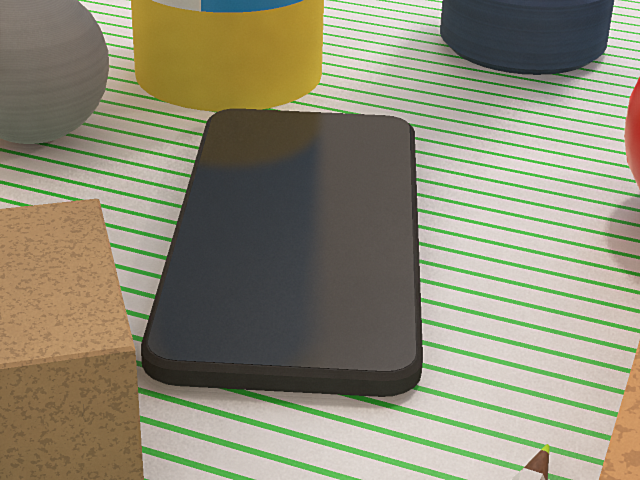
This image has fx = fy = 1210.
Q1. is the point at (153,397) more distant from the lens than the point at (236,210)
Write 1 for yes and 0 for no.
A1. 0

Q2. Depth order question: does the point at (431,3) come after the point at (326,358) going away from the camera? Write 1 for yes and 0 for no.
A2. 1

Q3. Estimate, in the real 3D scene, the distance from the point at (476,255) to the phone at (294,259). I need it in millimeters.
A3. 60mm.

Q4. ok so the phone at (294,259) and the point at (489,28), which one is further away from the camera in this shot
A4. The point at (489,28).

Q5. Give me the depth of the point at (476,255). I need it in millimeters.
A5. 380mm.

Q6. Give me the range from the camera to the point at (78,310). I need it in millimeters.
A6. 278mm.

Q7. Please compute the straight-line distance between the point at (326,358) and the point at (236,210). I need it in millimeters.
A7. 81mm.

